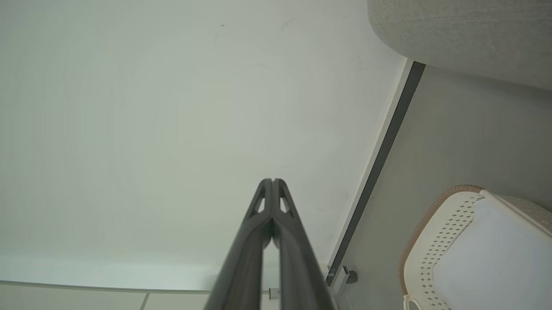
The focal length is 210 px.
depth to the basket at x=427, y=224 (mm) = 429
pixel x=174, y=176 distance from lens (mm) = 762
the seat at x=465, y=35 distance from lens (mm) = 191
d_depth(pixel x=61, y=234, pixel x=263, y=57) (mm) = 292
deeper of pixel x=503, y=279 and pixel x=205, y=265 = pixel x=205, y=265
